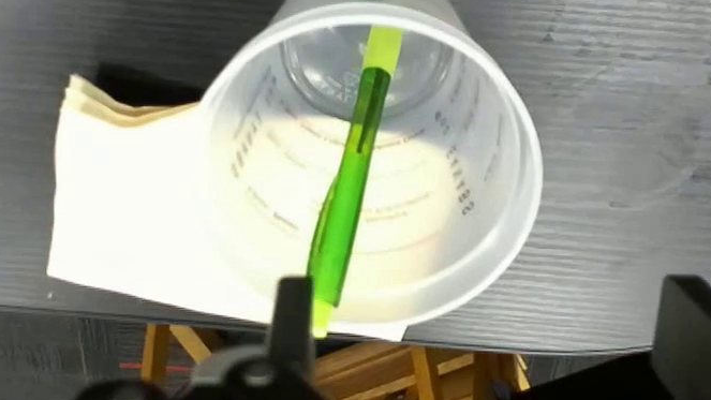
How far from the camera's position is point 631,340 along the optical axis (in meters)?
0.374

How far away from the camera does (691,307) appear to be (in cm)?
15.0

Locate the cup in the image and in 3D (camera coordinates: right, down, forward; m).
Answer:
(477, 193), at (0.037, -0.002, 0.240)

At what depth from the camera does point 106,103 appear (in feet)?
1.003

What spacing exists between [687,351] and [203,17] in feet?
0.718

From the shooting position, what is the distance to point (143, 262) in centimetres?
34.7

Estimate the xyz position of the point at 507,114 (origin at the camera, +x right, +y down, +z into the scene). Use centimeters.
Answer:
(4.1, -2.3, 21.6)

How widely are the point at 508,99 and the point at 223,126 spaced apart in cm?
8.2

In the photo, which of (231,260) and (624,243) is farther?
(624,243)

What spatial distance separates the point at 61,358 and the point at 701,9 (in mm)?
1605

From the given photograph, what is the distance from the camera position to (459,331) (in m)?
0.377

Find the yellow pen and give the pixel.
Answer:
[349, 171]

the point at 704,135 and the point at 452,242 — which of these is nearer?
the point at 452,242

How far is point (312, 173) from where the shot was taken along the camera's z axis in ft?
0.932

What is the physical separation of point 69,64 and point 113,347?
55.87 inches

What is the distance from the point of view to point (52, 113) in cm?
32.5

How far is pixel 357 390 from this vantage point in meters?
1.516

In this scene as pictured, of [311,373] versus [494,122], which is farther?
[494,122]

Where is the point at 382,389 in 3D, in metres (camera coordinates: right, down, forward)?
(0.051, 0.362, 1.487)
